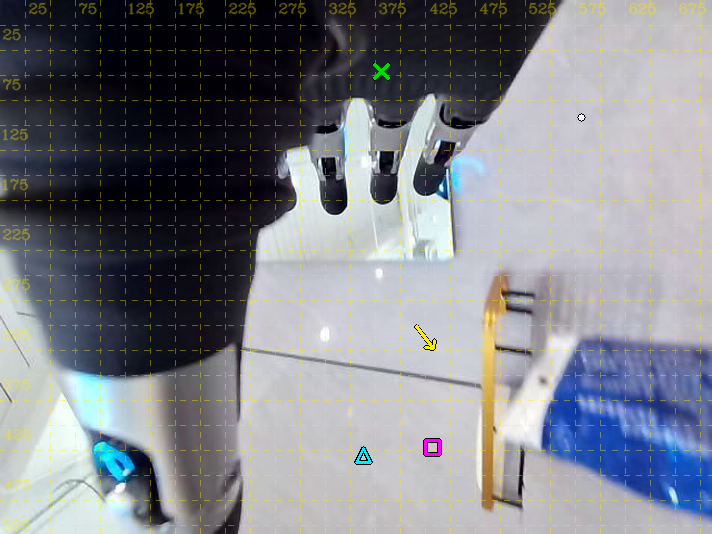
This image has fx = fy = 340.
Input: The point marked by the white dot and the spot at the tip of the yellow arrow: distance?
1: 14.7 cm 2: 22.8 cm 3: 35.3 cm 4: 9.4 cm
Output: 3
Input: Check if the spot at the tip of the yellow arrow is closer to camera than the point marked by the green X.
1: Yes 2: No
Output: 2
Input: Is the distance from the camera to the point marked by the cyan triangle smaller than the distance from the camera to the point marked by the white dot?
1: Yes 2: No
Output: 2
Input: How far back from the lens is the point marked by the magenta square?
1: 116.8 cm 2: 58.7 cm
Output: 2
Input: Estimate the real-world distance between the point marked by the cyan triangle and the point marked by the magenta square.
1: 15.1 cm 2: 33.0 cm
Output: 1
